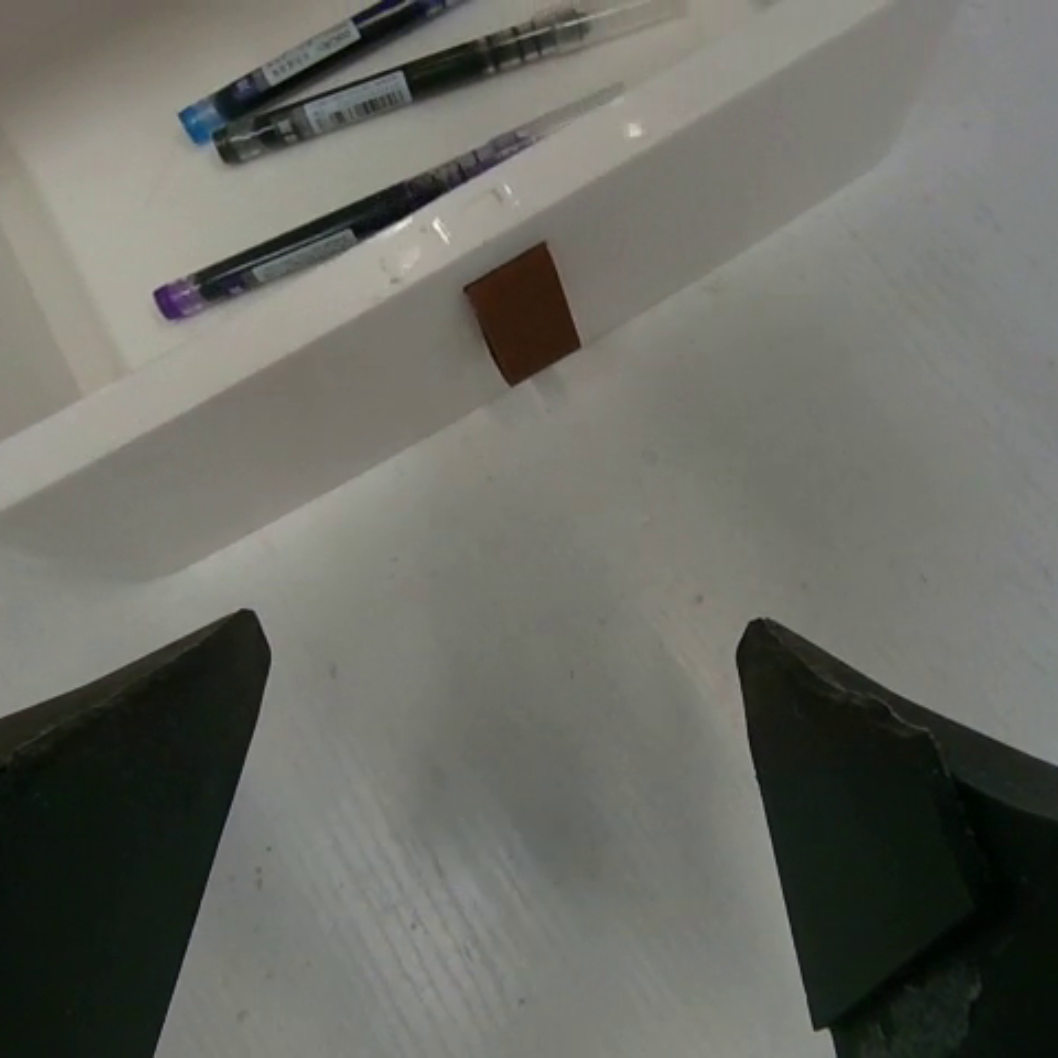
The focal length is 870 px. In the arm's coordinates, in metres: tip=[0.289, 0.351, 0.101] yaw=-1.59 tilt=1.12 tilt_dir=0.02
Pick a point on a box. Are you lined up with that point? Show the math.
Box: pixel (18, 181)
Going straight down, the gripper lands at: (537, 676)
Error right in the image ≈ -0.159 m
Error up in the image ≈ 0.146 m
Image right, in the arm's axes = (cos(yaw), sin(yaw)) = (cos(-1.59), sin(-1.59)) = (-0.019, -1.000)
Image up, in the arm's axes = (-sin(yaw), cos(yaw)) = (1.000, -0.019)
Move = error right × image right + error up × image up = -0.159 × (-0.019, -1.000) + 0.146 × (1.000, -0.019) = (0.149, 0.156) m
Goal = tip + move = (0.289, 0.351) + (0.149, 0.156) = (0.438, 0.507) m
Distance to move = √(0.149² + 0.156²) = 0.216 m
Lined up (within 0.02 m)? 0.216 ≥ 0.02, so no
